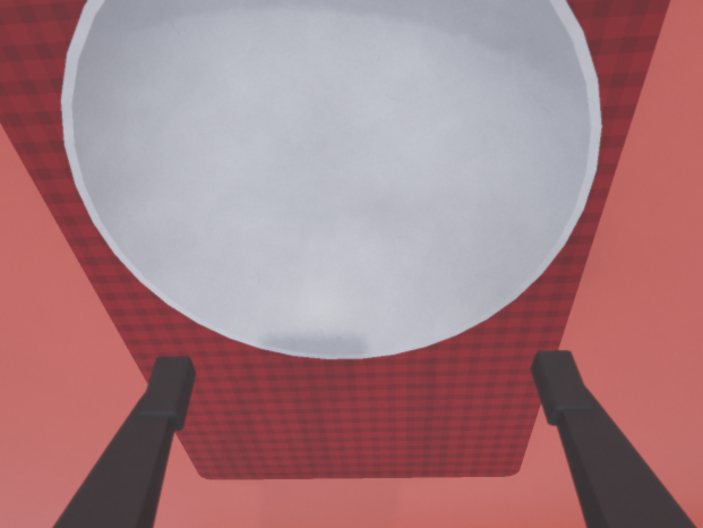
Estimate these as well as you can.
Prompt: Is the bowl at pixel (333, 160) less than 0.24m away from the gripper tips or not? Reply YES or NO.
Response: YES.

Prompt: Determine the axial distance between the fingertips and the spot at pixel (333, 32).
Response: 0.110m.

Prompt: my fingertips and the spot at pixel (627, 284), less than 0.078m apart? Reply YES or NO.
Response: NO.

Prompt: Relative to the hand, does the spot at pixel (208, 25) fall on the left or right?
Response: Left.

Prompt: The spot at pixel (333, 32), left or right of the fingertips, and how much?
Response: 0.007m left.

